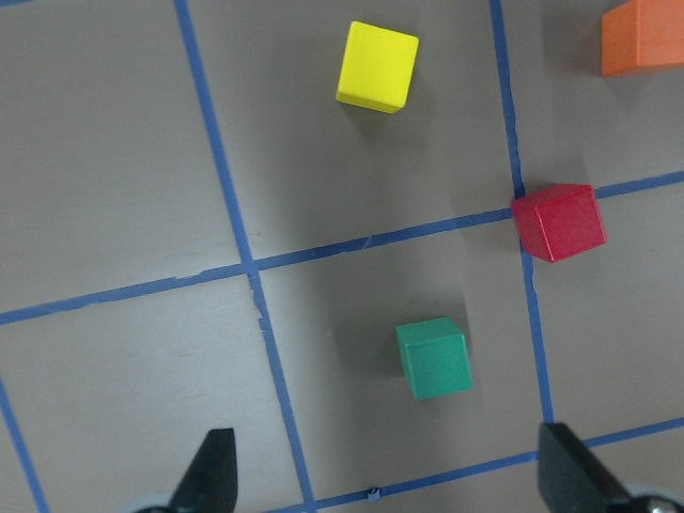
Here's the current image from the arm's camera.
### If a cover slid in from the right edge of the image, would the green cube @ (433, 350) be hidden before or after the red block @ (559, 223)?
after

### Which arrow key, right or left, moves a cursor on this image from the red block @ (559, 223) toward the green cube @ (433, 350)?
left

### If your eyes travel up the frame, which of the red block @ (559, 223) or the green cube @ (433, 350) is the final one they meet?
the red block

